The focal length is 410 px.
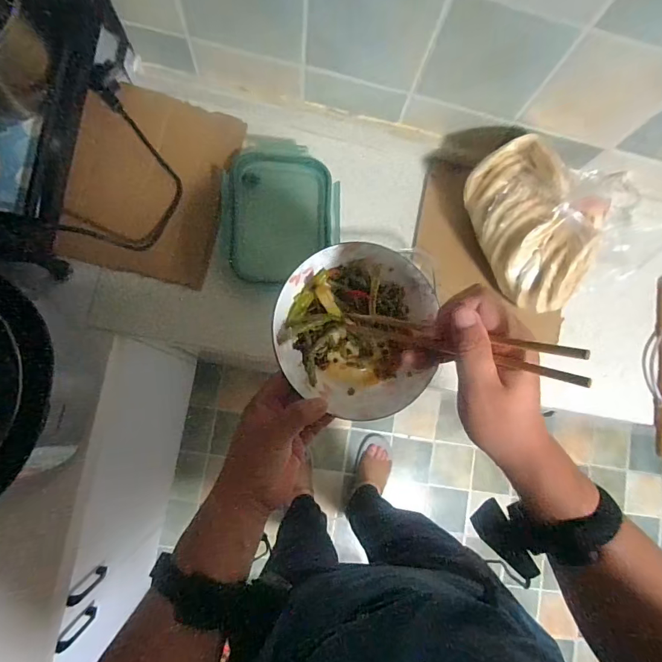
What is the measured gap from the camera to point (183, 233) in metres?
0.620

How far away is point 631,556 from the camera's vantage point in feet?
1.000

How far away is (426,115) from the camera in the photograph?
24.48 inches

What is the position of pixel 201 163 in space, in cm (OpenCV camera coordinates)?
(-19.0, -24.4, 64.2)

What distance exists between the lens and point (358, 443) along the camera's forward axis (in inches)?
53.96

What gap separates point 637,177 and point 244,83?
61.5 cm

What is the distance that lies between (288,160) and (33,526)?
60.9 cm

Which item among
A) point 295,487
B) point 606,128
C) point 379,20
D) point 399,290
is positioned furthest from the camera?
point 295,487

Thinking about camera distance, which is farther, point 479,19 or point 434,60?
point 434,60

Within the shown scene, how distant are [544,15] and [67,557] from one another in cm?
87.3

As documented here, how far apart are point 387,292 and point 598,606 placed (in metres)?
0.341

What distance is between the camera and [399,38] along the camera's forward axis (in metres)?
0.530

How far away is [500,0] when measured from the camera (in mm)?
457

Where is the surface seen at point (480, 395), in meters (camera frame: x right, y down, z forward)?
(0.108, 0.047, 0.291)

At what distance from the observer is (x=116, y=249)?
593 millimetres

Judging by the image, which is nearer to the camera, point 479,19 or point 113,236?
point 479,19

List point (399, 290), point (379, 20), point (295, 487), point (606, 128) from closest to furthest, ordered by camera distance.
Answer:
1. point (399, 290)
2. point (379, 20)
3. point (606, 128)
4. point (295, 487)

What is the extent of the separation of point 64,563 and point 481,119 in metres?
0.845

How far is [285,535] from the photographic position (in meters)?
1.075

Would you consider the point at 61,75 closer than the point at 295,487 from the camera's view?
Yes

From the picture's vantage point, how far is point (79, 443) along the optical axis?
56.4cm

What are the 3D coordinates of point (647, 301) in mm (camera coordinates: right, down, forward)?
(535, -48, 687)

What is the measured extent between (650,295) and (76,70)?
91.8cm
